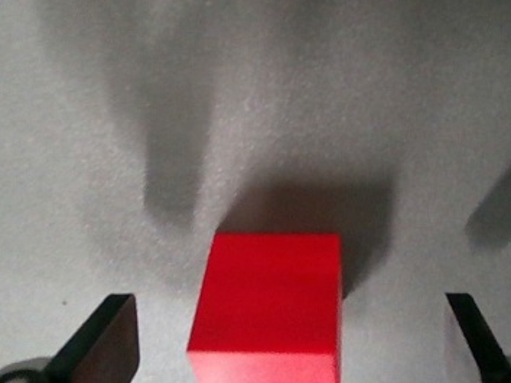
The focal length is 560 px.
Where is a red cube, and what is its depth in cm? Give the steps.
Position in the image: (270, 324)
Opposite edges: (193, 323), (340, 326)
Size in pixels = sqrt((340 - 193)**2 + (326 - 323)**2) = 147 px
Actual size ~ 3.6 cm
Depth = focal length * actual size / size in pixels = 560 * 3.6 / 147 = 13.7 cm
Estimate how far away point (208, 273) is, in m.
0.15
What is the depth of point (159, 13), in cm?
11.3
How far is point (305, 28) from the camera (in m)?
0.11
